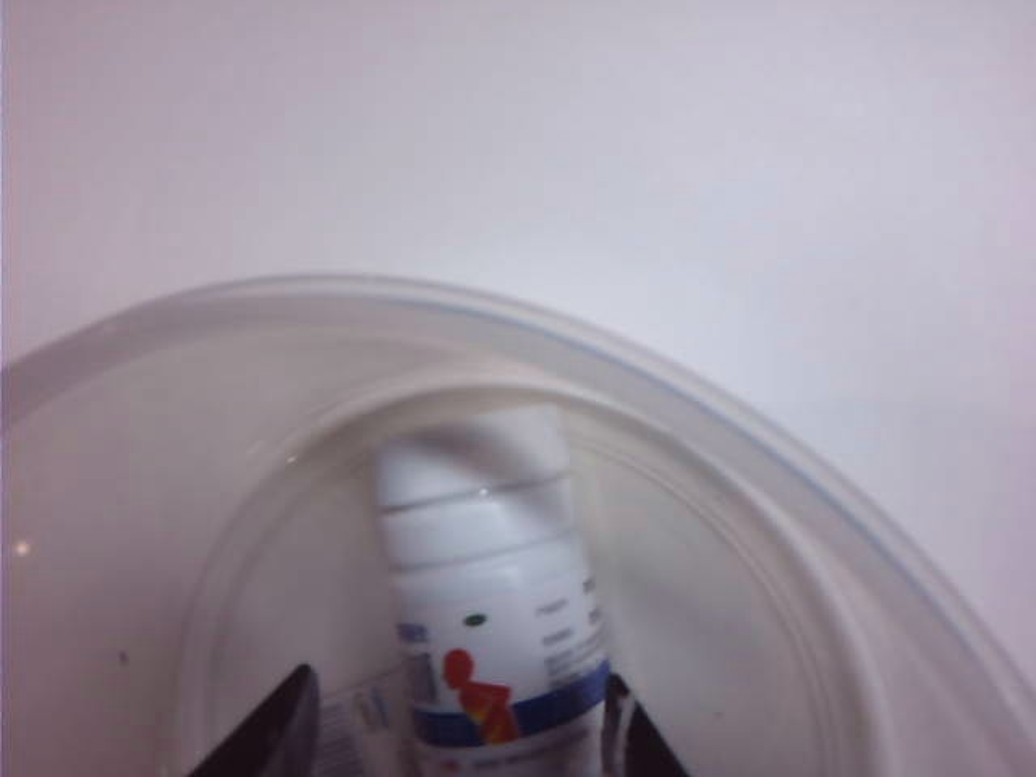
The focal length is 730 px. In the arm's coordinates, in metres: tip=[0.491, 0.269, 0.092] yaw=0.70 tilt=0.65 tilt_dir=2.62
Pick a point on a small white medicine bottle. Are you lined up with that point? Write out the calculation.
Small white medicine bottle: pixel (483, 599)
Going straight down, the gripper lands at: (472, 660)
Error right in the image ≈ 0.001 m
Error up in the image ≈ 0.008 m
Image right, in the arm's axes = (cos(yaw), sin(yaw)) = (cos(0.70), sin(0.70)) = (0.765, 0.644)
Image up, in the arm's axes = (-sin(yaw), cos(yaw)) = (-0.644, 0.765)
Move = error right · image right + error up · image up = 0.001 · (0.765, 0.644) + 0.008 · (-0.644, 0.765) = (-0.004, 0.007) m
Target = tip + move = (0.491, 0.269) + (-0.004, 0.007) = (0.487, 0.276) m
Distance to move = √((-0.004)² + 0.007²) = 0.008 m
Lined up (within 0.02 m)? 0.008 < 0.02, so yes
